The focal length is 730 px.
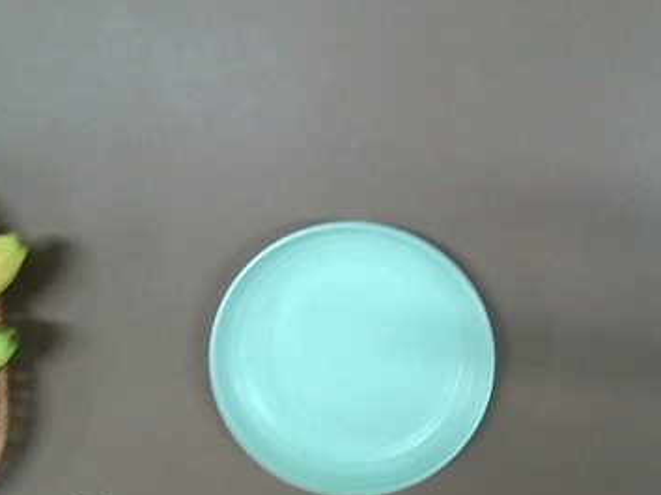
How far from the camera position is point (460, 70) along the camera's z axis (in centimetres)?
49.0

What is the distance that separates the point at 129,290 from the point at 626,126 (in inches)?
14.54

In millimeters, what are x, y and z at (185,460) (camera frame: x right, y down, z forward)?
(-110, 163, 552)

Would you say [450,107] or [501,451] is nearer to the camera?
[450,107]

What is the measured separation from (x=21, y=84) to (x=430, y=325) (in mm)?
332

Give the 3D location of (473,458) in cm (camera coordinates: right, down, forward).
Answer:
(10.7, 15.8, 53.1)

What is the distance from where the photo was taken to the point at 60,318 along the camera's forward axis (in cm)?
54.4

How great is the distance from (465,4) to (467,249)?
0.165m

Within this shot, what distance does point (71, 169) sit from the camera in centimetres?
52.5

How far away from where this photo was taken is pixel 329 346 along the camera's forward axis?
52.4cm

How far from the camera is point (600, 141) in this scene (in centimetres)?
48.8

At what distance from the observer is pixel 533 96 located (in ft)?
1.600

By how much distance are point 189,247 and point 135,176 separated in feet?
0.205

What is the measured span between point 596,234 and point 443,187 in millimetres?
113

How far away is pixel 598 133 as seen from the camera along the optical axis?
0.487 meters

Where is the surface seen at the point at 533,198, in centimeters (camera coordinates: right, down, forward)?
(14.1, -3.4, 49.8)

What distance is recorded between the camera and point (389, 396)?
0.525 meters

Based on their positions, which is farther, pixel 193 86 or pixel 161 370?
pixel 161 370

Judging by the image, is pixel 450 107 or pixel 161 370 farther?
pixel 161 370

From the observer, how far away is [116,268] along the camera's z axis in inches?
21.01

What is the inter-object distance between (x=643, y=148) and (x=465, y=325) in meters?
0.172
